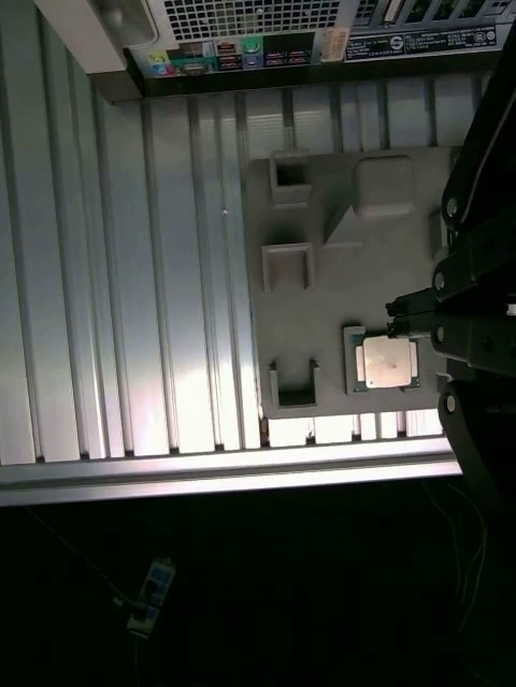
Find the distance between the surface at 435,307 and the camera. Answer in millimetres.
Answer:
About 126 millimetres.
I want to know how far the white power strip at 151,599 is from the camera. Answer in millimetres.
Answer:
About 1227 millimetres.
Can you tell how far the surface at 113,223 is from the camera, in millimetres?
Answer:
About 358 millimetres.
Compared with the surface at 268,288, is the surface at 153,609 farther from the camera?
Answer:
Yes.
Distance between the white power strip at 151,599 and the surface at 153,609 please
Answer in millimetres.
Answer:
About 30 millimetres.
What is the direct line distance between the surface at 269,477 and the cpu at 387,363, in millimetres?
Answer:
About 141 millimetres.
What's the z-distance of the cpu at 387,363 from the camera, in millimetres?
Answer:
About 345 millimetres.
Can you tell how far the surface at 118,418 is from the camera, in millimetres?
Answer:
About 371 millimetres.
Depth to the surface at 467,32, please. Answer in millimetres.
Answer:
About 331 millimetres.
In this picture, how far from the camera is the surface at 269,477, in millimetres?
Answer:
About 372 millimetres.
